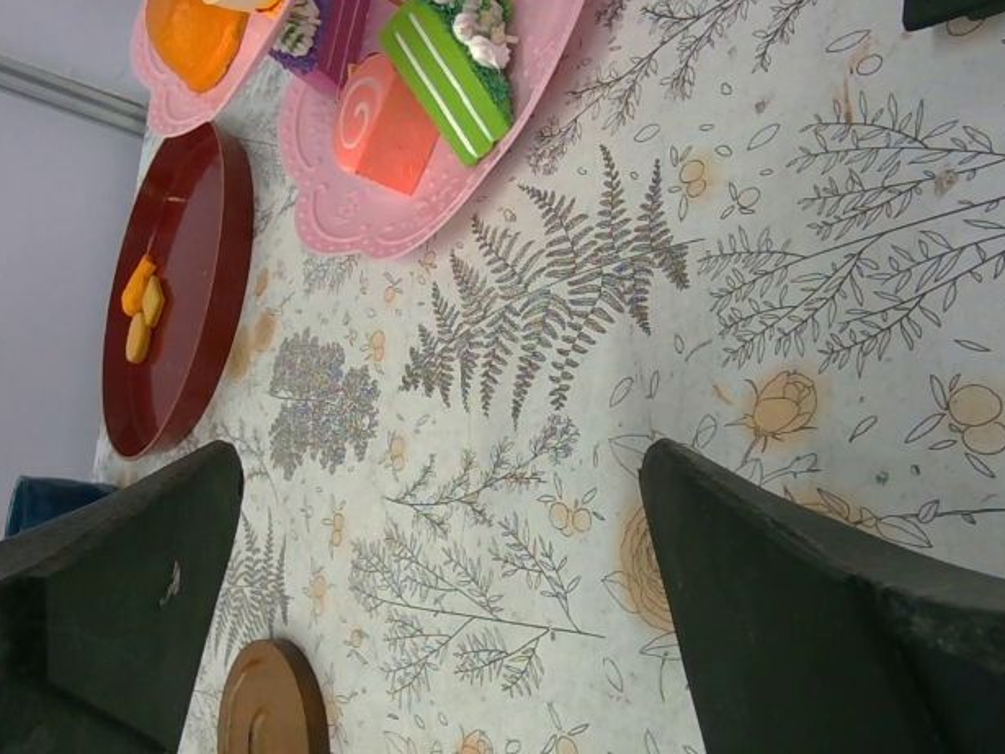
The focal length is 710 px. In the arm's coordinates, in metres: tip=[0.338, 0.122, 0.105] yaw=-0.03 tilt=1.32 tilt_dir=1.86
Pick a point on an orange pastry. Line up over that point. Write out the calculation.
Orange pastry: at (195, 30)
Going straight down, the gripper lands at: (707, 491)
Gap right in the image ≈ -0.134 m
Gap up in the image ≈ 0.195 m
Image right, in the arm's axes = (cos(yaw), sin(yaw)) = (cos(-0.03), sin(-0.03)) = (1.000, -0.030)
Image up, in the arm's axes = (-sin(yaw), cos(yaw)) = (0.030, 1.000)
Move = gap right · image right + gap up · image up = -0.134 · (1.000, -0.030) + 0.195 · (0.030, 1.000) = (-0.128, 0.199) m
New position = tip + move = (0.338, 0.122) + (-0.128, 0.199) = (0.210, 0.321) m
Distance to move = √((-0.128)² + 0.199²) = 0.237 m
Already lined up (within 0.02 m)? 0.237 ≥ 0.02, so no
